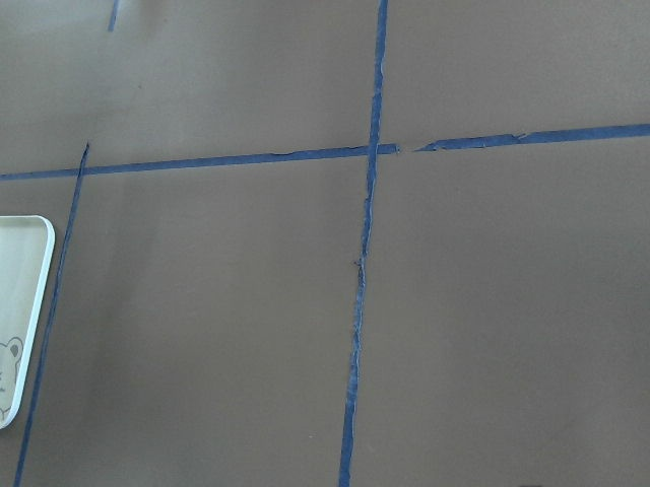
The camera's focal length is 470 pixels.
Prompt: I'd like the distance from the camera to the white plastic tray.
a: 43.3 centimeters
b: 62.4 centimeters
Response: b

